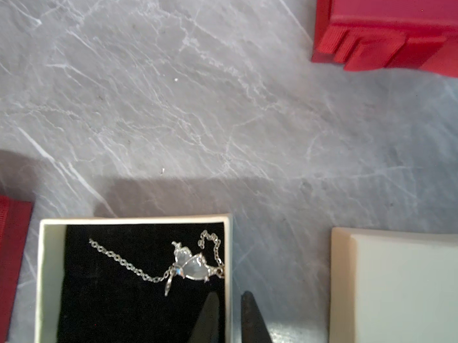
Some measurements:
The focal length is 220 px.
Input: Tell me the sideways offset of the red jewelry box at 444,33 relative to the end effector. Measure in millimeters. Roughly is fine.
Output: Right: 89 mm.
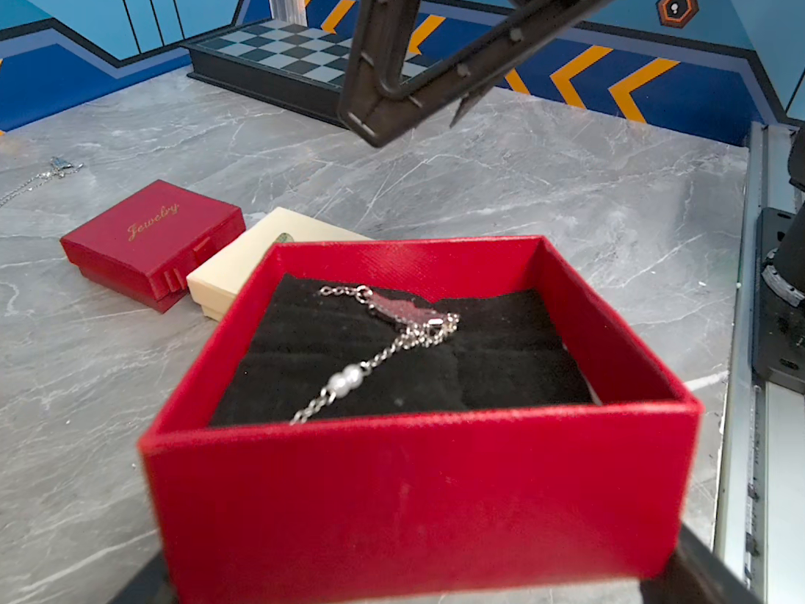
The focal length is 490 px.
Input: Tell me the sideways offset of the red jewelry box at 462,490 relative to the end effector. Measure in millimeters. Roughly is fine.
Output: Right: 4 mm.
